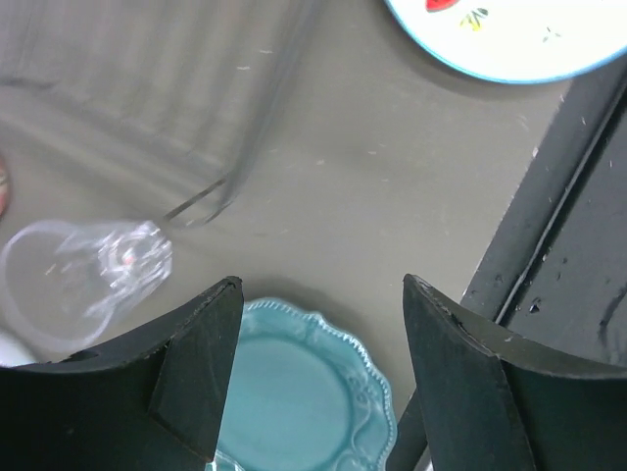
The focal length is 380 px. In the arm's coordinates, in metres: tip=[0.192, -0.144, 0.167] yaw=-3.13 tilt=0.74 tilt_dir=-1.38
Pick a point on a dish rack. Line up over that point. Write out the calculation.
Dish rack: at (167, 90)
Where the gripper would land: (355, 232)
Error right in the image: about -0.150 m
Error up in the image: about 0.113 m
Image right, in the arm's axes = (cos(yaw), sin(yaw)) = (cos(-3.13), sin(-3.13)) = (-1.000, -0.012)
Image up, in the arm's axes = (-sin(yaw), cos(yaw)) = (0.012, -1.000)
Move = error right * image right + error up * image up = -0.150 * (-1.000, -0.012) + 0.113 * (0.012, -1.000) = (0.151, -0.111) m
New position = tip + move = (0.192, -0.144) + (0.151, -0.111) = (0.343, -0.255) m
Length of the move = sqrt(0.151^2 + (-0.111)^2) = 0.187 m
Lined up already (within 0.02 m)? 0.187 >= 0.02, so no
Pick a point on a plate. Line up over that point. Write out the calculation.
Plate: at (507, 41)
Where the gripper would land: (355, 232)
Error right in the image: about 0.103 m
Error up in the image: about 0.133 m
Image right, in the arm's axes = (cos(yaw), sin(yaw)) = (cos(-3.13), sin(-3.13)) = (-1.000, -0.012)
Image up, in the arm's axes = (-sin(yaw), cos(yaw)) = (0.012, -1.000)
Move = error right * image right + error up * image up = 0.103 * (-1.000, -0.012) + 0.133 * (0.012, -1.000) = (-0.101, -0.134) m
New position = tip + move = (0.192, -0.144) + (-0.101, -0.134) = (0.091, -0.278) m
Length of the move = sqrt((-0.101)^2 + (-0.134)^2) = 0.168 m
Lined up already (within 0.02 m)? 0.168 >= 0.02, so no
